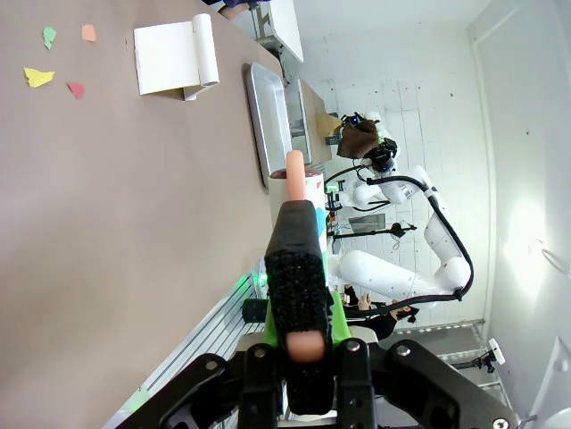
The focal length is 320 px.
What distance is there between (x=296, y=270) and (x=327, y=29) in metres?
4.452

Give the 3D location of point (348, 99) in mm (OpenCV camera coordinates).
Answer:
(744, -1724, 3939)

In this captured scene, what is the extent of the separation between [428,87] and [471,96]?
56.2 cm

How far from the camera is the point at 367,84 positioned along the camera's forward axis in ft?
12.454

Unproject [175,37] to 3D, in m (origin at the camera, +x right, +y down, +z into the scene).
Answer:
(-0.163, -0.273, 0.376)

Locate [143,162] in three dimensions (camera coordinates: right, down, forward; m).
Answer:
(-0.194, -0.091, 0.386)

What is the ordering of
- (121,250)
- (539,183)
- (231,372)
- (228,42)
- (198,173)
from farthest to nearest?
(539,183) > (228,42) > (198,173) > (121,250) > (231,372)

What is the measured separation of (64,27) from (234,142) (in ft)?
1.494

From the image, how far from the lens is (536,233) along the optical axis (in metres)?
2.397

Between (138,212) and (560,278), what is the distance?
291.7cm

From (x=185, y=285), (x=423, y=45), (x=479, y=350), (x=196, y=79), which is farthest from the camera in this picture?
(x=479, y=350)

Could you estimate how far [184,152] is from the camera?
486 millimetres

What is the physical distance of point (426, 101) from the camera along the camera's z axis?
11.766ft

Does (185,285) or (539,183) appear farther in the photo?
(539,183)

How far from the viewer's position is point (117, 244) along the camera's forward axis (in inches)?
13.15

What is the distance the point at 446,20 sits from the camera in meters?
2.920

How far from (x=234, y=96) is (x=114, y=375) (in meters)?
0.616

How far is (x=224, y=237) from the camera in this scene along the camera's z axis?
602mm

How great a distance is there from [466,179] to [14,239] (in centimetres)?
426.3

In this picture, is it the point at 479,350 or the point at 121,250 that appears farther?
the point at 479,350

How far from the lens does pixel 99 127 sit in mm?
309

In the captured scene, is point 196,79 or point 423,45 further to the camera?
point 423,45

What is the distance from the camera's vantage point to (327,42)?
3.790 m
